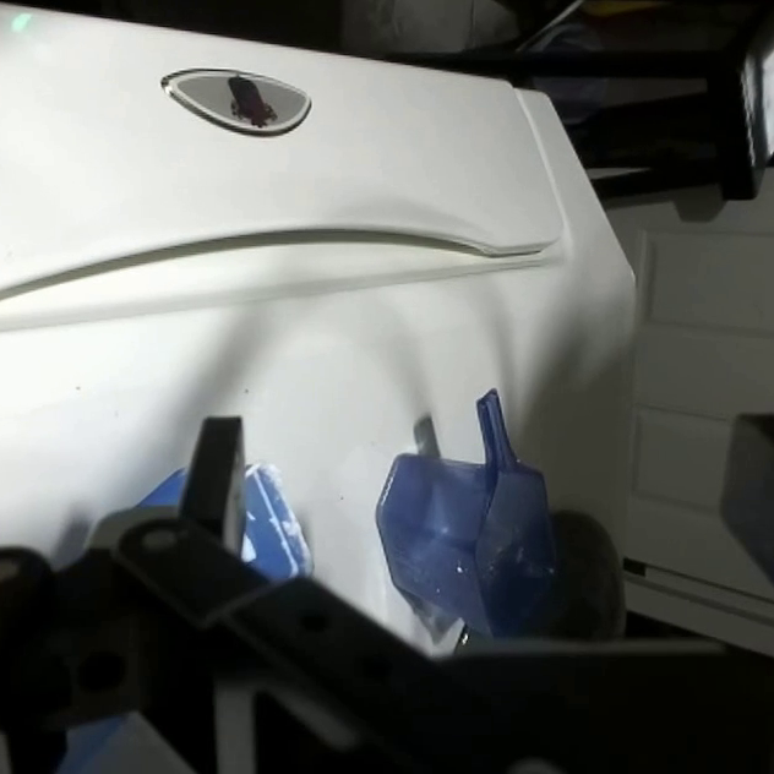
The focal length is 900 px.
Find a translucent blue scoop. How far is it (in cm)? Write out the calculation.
Position in the image: (464, 512)
Opposite edges: (391, 572), (545, 489)
Apparent span = sqrt((545 - 391)^2 + (572 - 489)^2) = 175 px
Real span: about 9.0 cm
Depth = focal length * real span / apparent span = 900 * 9.0 / 175 = 46.3 cm
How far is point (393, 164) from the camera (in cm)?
50.1
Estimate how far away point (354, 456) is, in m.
0.44
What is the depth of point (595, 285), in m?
0.62
